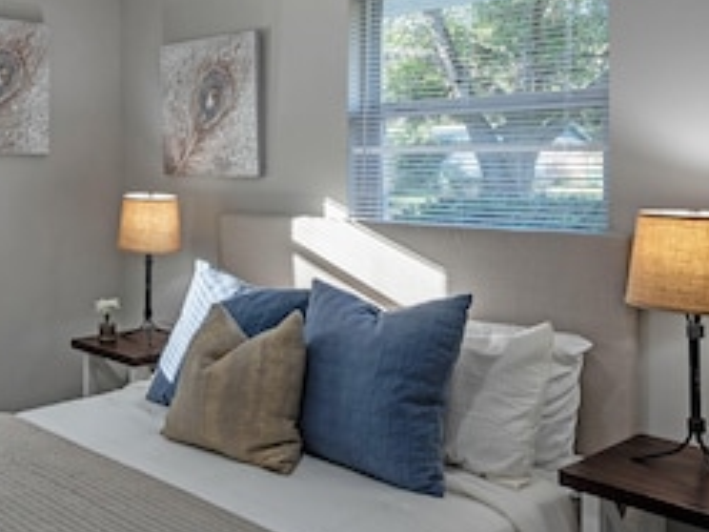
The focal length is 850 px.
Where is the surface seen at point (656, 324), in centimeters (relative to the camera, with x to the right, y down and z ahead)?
(85, 16, 283)

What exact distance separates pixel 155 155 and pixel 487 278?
187 centimetres

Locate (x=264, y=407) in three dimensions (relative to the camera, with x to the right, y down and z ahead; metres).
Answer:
(-0.27, 0.40, 2.48)

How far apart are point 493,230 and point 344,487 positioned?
3.53 feet

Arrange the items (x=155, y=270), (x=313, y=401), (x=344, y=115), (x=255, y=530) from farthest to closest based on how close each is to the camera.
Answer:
(x=155, y=270) → (x=344, y=115) → (x=313, y=401) → (x=255, y=530)

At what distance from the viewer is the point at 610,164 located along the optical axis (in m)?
2.90

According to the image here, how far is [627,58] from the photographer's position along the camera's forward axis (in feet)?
9.29

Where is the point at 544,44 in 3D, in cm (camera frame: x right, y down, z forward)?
(61, -75, 304)

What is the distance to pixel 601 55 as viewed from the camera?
2.91 meters

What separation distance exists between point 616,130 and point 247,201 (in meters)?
1.55

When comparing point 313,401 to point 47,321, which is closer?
point 313,401

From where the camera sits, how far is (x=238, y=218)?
3.66m

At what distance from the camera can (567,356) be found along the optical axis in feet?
9.05

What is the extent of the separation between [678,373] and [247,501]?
1357 millimetres

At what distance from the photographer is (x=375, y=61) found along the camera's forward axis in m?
3.40

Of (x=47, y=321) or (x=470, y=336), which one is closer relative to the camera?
(x=470, y=336)

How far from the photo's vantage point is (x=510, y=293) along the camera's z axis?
2.97 meters

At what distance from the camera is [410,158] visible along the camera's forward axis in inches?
132

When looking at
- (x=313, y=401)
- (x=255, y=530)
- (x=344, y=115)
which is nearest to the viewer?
(x=255, y=530)

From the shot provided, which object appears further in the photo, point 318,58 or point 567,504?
point 318,58

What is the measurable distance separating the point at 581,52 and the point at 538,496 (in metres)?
1.40

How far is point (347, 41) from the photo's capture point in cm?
338

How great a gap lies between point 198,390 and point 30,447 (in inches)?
20.8
